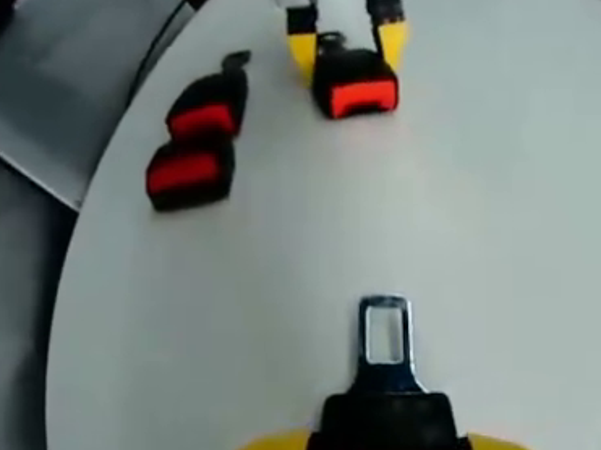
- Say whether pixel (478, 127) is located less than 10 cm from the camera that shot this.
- No
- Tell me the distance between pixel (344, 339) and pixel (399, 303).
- 3.0 cm
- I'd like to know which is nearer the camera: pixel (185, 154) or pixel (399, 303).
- Pixel (399, 303)
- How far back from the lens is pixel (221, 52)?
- 35.1 cm
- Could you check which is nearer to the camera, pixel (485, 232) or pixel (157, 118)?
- Pixel (485, 232)
